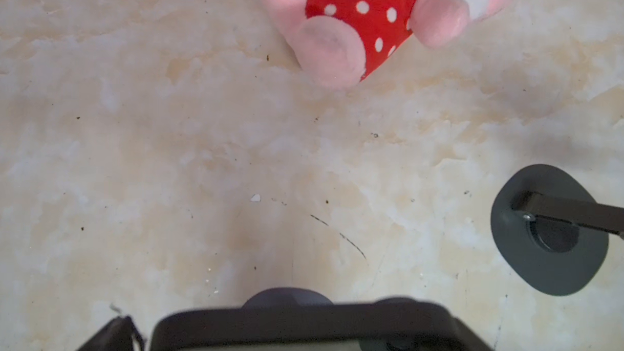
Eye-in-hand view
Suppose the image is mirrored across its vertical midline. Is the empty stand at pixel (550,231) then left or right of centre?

Left

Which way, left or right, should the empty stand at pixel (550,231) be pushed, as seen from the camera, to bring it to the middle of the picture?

Left

